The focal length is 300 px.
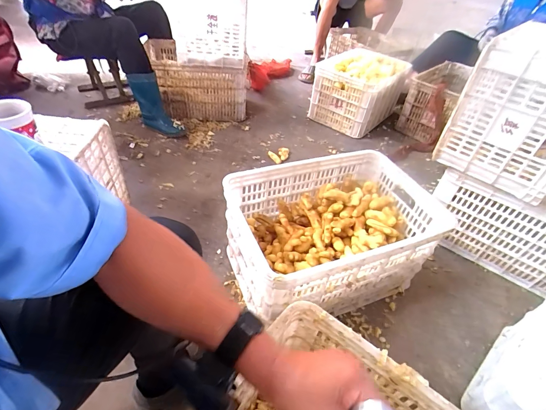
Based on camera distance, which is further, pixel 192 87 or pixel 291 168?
pixel 192 87

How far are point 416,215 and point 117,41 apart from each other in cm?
137.5

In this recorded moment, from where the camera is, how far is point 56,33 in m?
1.28

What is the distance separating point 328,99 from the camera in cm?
151.0

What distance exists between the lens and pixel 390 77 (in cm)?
153.8

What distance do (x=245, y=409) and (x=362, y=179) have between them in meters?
0.74

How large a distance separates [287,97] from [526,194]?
4.492 ft

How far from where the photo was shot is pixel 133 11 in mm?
1490

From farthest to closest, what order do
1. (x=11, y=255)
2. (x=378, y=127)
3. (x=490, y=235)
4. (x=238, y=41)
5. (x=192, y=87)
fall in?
(x=378, y=127), (x=192, y=87), (x=238, y=41), (x=490, y=235), (x=11, y=255)

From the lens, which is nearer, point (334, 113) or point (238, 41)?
point (238, 41)

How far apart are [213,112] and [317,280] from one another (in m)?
1.17

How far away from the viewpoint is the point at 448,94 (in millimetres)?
1403

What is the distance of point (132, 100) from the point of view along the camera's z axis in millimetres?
1652

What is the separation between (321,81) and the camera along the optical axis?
1.49 m

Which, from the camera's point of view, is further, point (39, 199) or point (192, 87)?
point (192, 87)

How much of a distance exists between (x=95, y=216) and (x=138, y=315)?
114 mm

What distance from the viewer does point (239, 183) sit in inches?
32.17

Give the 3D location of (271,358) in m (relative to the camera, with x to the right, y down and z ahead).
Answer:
(-0.001, 0.143, 0.276)

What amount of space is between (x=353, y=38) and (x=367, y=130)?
43.01 inches

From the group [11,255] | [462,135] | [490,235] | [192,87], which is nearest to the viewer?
[11,255]

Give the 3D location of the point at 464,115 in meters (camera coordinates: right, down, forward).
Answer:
(0.516, -0.242, 0.801)

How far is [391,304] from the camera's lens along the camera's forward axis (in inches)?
34.16

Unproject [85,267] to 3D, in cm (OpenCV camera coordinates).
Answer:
(-16.5, 5.5, 26.1)
